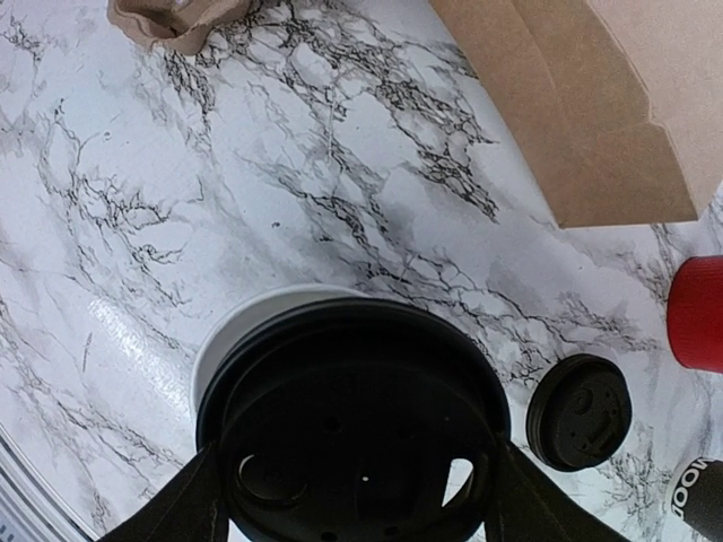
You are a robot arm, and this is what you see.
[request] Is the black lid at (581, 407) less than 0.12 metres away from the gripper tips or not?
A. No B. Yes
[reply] A
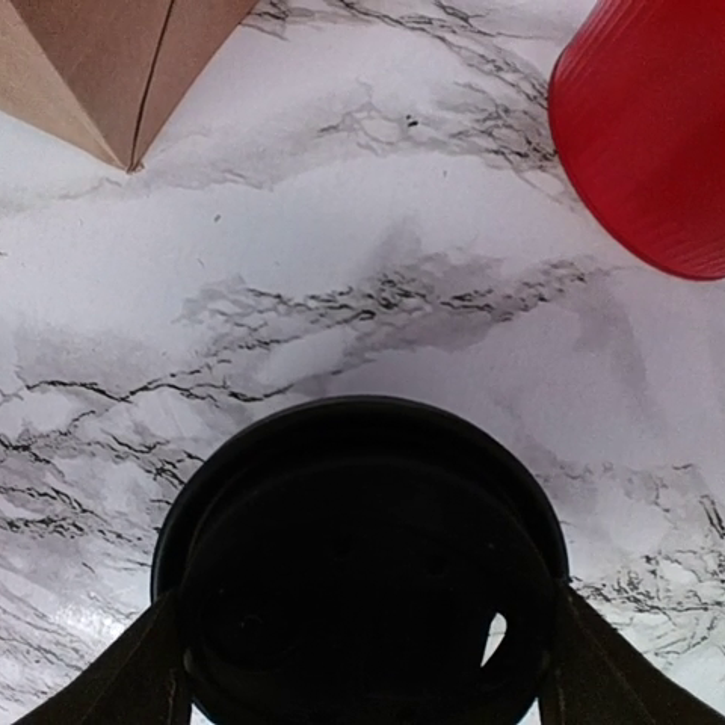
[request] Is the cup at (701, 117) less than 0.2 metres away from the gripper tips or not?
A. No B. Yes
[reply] B
